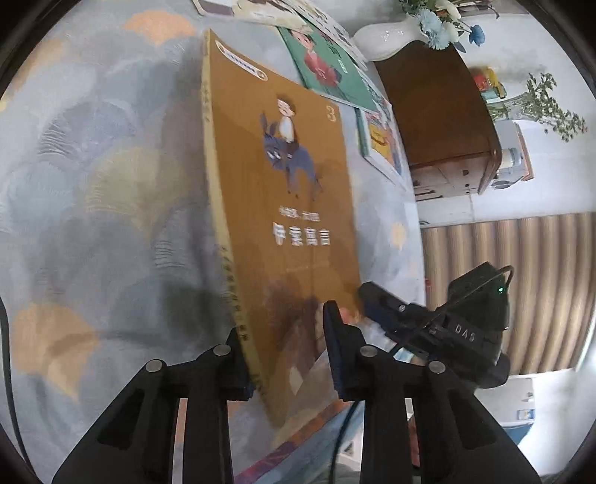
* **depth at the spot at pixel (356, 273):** 21cm.
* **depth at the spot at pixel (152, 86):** 9cm.
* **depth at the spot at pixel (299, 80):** 18cm.
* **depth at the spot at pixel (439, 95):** 37cm.
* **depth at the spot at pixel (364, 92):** 30cm.
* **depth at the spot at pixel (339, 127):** 21cm.
